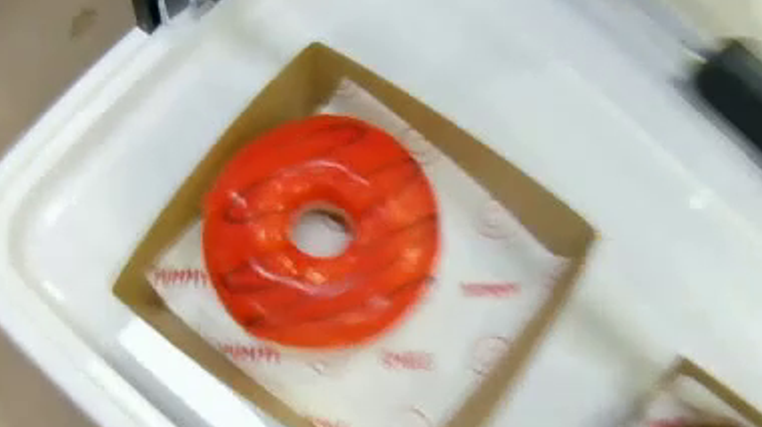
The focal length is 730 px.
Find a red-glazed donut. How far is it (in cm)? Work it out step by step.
Position in the image: (325, 163)
Opposite edges: (203, 232), (438, 232)
Apparent span = 438 - 203 = 235 px
Actual span ≈ 8.7 cm
Depth = focal length · actual span / apparent span = 730 · 8.7 / 235 = 27.0 cm
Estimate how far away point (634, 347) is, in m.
0.310
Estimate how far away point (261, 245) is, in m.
0.254
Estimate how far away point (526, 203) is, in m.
0.288
